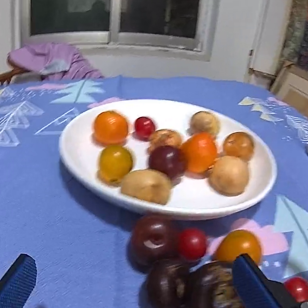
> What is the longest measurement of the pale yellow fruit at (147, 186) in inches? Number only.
1.6
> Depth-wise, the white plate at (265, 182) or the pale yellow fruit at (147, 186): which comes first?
pale yellow fruit
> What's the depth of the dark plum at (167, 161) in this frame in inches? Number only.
9.2
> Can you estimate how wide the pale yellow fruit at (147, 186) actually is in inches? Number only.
1.1
